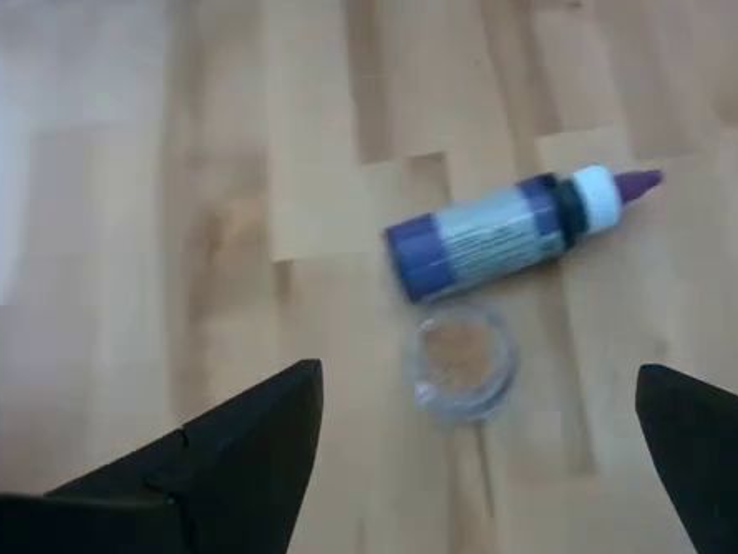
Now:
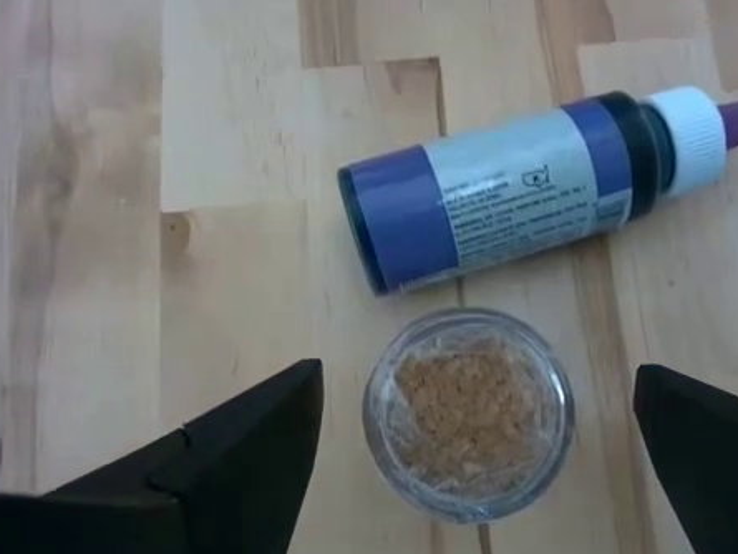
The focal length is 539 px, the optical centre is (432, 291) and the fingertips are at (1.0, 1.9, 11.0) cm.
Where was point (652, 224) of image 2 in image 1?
[585, 251]
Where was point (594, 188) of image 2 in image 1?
[536, 232]
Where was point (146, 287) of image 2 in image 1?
[267, 308]
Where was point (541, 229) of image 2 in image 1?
[507, 258]
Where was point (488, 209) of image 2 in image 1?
[472, 248]
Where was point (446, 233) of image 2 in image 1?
[448, 263]
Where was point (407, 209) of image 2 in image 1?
[424, 251]
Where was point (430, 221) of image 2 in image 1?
[438, 257]
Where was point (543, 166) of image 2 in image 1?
[504, 221]
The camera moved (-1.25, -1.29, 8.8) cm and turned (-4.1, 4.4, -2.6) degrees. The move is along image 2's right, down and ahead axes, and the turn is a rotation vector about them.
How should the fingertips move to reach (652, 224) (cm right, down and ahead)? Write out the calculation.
Match in image 1: (585, 251)
Lens distortion: small
With the camera's turn undone = (585, 251) rotated by (4.1, -4.4, 2.6) degrees = (545, 219)
Disparity in x = 545 - 652 = -107 px
Pixels from centre = 545 - 432 = 113 px
Depth = (focal length * move right - pixels from centre * move ahead) / disparity = (539 * (-1.25) - 113 * 8.8) / (-107) = (-673.75 - 994.4) / (-107) = -1668.15 / (-107) = 15.6 cm
Right of the camera = (x - centre x) * depth / focal length = (652 - 432) * 15.6 / 539 = 6.4 cm
Down from the camera = (y - centre y) * depth / focal length = (224 - 291) * 15.6 / 539 = -1.9 cm
Offset = (right, down, depth) - fingertips = (6.4, -1.9, 15.6) - (1.0, 1.9, 11.0) = (5.4, -3.8, 4.6) cm
Is that point where the fingertips would close? no
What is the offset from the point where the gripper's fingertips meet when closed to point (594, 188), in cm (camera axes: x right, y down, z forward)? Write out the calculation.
Match in image 1: (536, 232)
Lens distortion: small
With the camera's turn undone = (536, 232) rotated by (4.1, -4.4, 2.6) degrees = (498, 197)
Disparity in x = 498 - 594 = -96 px
Pixels from centre = 498 - 432 = 66 px
Depth = (focal length * move right - pixels from centre * move ahead) / disparity = (539 * (-1.25) - 66 * 8.8) / (-96) = (-673.75 - 580.8) / (-96) = -1254.55 / (-96) = 13.1 cm
Right of the camera = (x - centre x) * depth / focal length = (594 - 432) * 13.1 / 539 = 3.9 cm
Down from the camera = (y - centre y) * depth / focal length = (188 - 291) * 13.1 / 539 = -2.5 cm
Offset = (right, down, depth) - fingertips = (3.9, -2.5, 13.1) - (1.0, 1.9, 11.0) = (2.9, -4.4, 2.1) cm
Is that point where the fingertips would close? no
